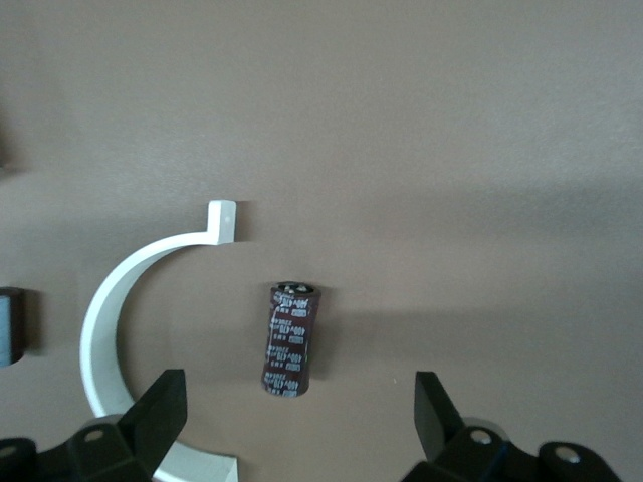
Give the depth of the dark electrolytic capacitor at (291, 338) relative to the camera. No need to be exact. 22 centimeters.
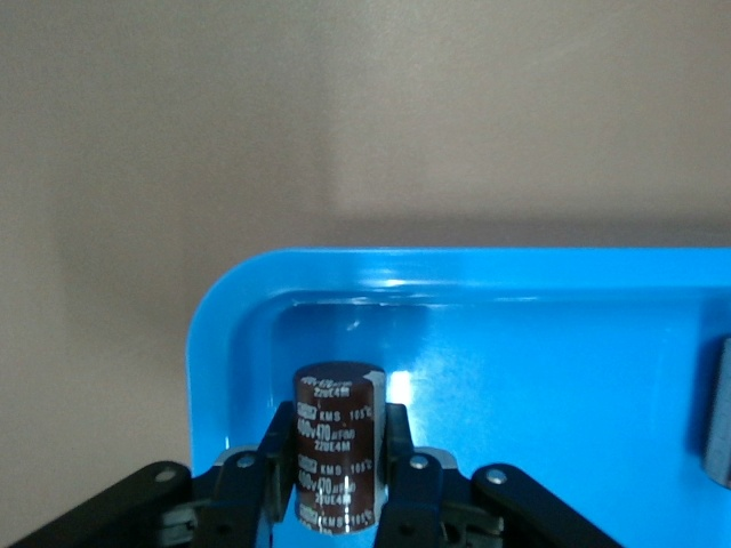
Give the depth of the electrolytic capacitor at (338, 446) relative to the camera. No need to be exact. 13 centimeters.
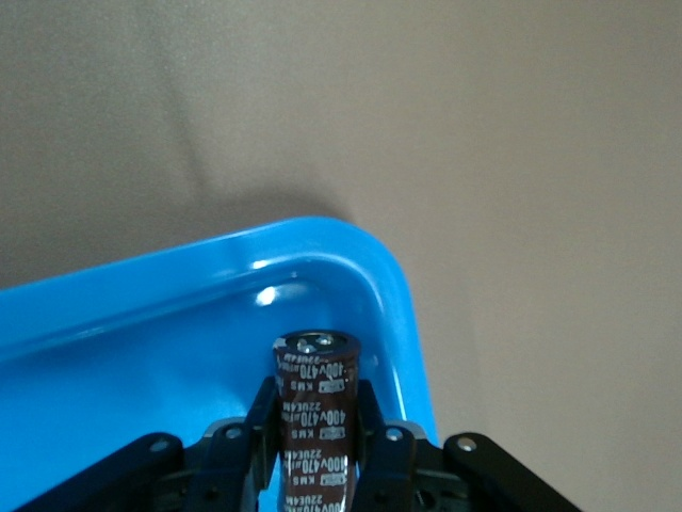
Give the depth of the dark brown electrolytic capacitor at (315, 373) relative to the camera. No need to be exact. 13 centimeters.
